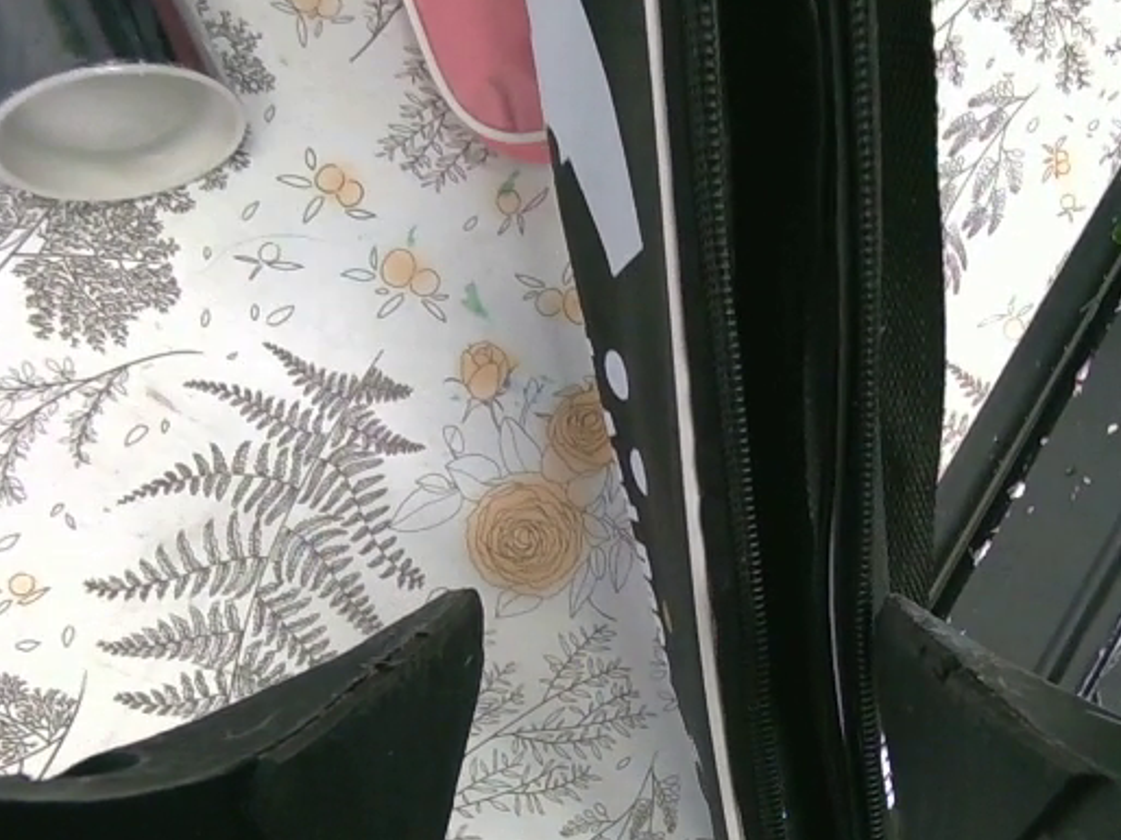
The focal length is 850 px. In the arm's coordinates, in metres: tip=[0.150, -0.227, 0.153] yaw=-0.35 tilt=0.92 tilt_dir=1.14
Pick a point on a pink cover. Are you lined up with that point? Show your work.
Pink cover: pixel (469, 16)
Spot straight below the gripper: (629, 579)
Offset right in the image: about -0.053 m
Offset up in the image: about 0.172 m
Image right, in the arm's axes = (cos(yaw), sin(yaw)) = (cos(-0.35), sin(-0.35)) = (0.939, -0.343)
Image up, in the arm's axes = (-sin(yaw), cos(yaw)) = (0.343, 0.939)
Move = offset right * image right + offset up * image up = -0.053 * (0.939, -0.343) + 0.172 * (0.343, 0.939) = (0.009, 0.180) m
Goal = tip + move = (0.150, -0.227) + (0.009, 0.180) = (0.159, -0.047) m
Distance to move = sqrt(0.009^2 + 0.180^2) = 0.180 m
Lined up (within 0.02 m)? 0.180 >= 0.02, so no
